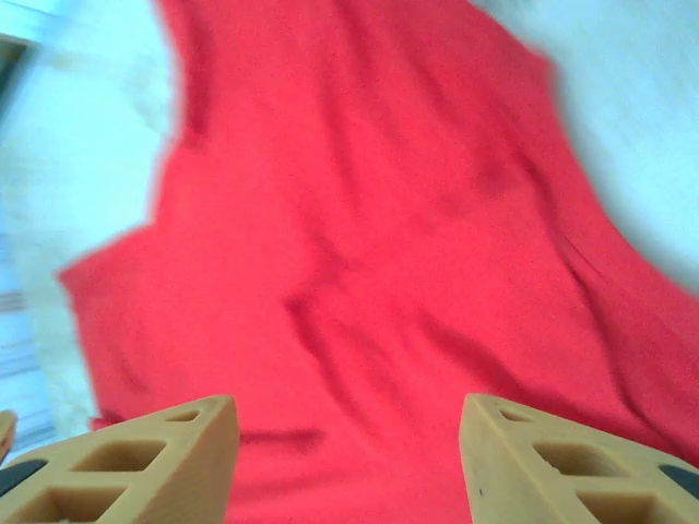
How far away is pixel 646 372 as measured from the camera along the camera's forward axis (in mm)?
194

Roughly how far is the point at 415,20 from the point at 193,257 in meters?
0.271

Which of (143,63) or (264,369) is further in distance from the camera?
(143,63)

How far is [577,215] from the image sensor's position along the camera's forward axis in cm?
20.3

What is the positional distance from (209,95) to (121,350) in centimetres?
32.1

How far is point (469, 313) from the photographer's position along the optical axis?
0.786ft

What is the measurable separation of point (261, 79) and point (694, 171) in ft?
0.878

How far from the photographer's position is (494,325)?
0.233 meters

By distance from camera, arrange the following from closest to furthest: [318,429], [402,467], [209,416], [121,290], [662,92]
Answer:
[209,416]
[662,92]
[402,467]
[318,429]
[121,290]

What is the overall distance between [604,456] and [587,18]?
0.654 feet

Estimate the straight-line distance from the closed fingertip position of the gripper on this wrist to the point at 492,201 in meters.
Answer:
0.163

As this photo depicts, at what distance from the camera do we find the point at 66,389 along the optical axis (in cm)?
62.4

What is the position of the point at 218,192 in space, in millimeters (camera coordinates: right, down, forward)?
(-108, -56, 361)

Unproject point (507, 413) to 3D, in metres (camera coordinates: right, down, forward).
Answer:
(0.031, 0.030, 0.082)

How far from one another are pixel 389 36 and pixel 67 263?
52.6cm

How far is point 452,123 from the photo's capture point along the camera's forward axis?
0.231 m

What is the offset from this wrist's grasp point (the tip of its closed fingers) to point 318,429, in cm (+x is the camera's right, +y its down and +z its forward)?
(-2.2, 9.4, 22.8)

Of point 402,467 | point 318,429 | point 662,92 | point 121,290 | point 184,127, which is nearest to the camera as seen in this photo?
point 662,92

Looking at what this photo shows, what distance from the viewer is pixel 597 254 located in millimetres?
200

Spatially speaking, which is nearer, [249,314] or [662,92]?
[662,92]

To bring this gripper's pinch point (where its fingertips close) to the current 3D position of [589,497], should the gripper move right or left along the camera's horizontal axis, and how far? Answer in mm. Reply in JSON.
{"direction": "right", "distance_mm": 33}

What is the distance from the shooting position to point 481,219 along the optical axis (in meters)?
0.228

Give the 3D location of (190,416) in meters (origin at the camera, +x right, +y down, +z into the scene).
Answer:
(-0.030, 0.030, 0.081)

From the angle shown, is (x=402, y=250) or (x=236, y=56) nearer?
(x=402, y=250)

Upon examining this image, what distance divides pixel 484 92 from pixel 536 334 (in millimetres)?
128

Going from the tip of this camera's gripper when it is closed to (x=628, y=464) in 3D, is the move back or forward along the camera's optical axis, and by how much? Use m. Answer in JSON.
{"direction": "back", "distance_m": 0.030}

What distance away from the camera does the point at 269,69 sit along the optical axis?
31.1cm
